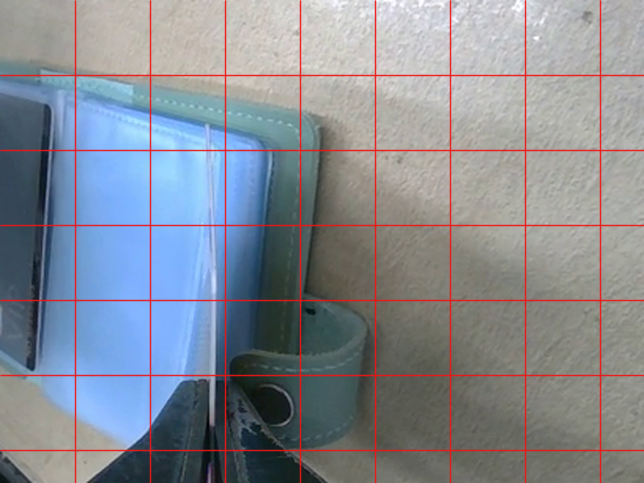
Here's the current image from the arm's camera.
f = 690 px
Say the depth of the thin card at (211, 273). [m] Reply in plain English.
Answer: Close to 0.156 metres.
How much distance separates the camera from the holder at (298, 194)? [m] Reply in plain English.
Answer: It's roughly 0.155 metres from the lens.
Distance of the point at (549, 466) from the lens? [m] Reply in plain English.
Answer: 0.141 metres or so.
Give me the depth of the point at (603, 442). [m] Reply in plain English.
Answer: Maybe 0.135 metres.
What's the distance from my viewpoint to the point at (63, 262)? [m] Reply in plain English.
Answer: 0.193 metres, roughly.
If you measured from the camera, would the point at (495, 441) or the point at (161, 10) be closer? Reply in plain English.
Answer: The point at (495, 441) is in front.
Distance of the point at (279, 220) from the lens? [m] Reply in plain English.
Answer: Maybe 0.157 metres.
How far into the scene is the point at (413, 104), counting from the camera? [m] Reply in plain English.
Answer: Estimated at 0.145 metres.
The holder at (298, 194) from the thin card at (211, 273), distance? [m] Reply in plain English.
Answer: Around 0.027 metres, point to point.
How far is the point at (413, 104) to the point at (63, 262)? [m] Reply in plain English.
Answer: About 0.110 metres.
